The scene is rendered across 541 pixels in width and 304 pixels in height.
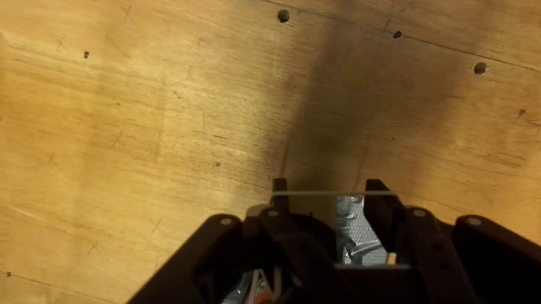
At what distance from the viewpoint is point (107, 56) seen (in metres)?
0.252

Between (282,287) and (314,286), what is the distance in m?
0.026

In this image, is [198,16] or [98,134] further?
[98,134]

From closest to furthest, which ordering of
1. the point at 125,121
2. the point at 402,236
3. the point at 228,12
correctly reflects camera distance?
the point at 402,236
the point at 228,12
the point at 125,121

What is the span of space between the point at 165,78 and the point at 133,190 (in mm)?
103

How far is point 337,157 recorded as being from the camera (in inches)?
10.05

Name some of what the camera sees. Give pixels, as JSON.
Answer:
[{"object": "thin pale rubber band", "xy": [325, 194]}]

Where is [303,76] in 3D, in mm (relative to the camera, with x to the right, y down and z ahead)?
(25, -61, 244)

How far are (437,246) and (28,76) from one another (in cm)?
31.8

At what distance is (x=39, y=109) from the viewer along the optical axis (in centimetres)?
26.6

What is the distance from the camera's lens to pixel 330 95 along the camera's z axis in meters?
0.245

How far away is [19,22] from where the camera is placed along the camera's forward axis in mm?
252

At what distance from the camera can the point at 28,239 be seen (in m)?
0.294

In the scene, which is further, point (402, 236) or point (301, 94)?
point (301, 94)

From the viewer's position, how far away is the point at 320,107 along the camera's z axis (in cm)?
24.8

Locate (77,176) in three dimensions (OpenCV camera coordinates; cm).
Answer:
(-17.3, 2.0, 27.7)

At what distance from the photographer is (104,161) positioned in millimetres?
272

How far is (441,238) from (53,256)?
0.335 meters
